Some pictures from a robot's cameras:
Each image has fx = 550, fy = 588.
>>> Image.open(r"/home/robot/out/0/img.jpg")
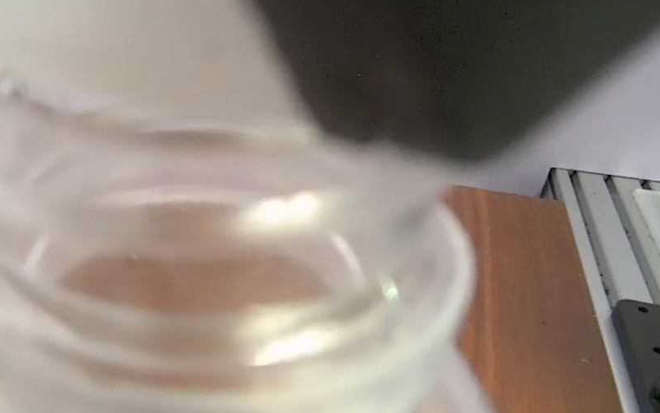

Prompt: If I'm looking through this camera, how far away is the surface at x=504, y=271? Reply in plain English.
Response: I'd estimate 475 millimeters.

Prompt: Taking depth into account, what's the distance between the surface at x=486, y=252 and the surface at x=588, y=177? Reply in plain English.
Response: Straight line: 174 millimeters.

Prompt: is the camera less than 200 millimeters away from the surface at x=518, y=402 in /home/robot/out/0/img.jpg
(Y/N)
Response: N.

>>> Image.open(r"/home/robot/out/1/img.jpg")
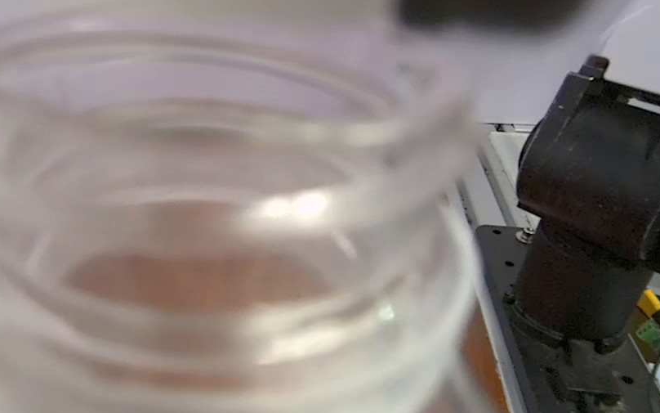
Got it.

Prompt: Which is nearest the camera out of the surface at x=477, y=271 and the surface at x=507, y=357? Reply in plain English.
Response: The surface at x=507, y=357 is closer to the camera.

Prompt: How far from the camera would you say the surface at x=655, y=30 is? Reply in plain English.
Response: 309 millimeters.

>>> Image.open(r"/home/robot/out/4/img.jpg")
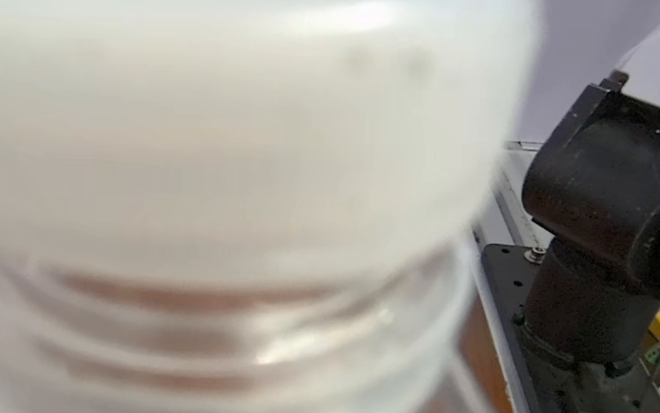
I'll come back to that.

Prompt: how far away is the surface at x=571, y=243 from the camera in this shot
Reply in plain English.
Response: About 334 millimeters from the camera.

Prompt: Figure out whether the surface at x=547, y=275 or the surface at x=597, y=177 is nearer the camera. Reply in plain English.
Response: The surface at x=597, y=177 is closest.

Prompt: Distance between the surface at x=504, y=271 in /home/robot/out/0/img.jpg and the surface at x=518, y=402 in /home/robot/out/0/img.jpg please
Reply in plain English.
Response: Estimated: 129 millimeters.

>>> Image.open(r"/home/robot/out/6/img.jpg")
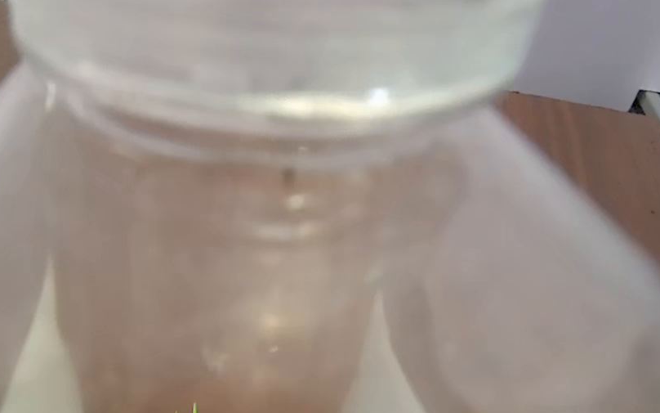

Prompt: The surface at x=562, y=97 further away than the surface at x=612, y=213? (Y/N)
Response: Y.

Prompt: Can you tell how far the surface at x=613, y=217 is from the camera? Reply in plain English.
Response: That's 376 millimeters.

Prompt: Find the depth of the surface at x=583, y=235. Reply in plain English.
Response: 351 millimeters or so.

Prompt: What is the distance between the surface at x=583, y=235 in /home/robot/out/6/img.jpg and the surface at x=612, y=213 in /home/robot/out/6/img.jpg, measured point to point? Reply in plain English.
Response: roughly 41 millimeters

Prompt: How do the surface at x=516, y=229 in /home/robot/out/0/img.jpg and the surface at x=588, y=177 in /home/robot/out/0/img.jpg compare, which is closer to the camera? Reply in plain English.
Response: The surface at x=516, y=229 in /home/robot/out/0/img.jpg is in front.

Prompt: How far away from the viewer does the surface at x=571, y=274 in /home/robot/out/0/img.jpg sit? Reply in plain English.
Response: Maybe 482 millimeters.

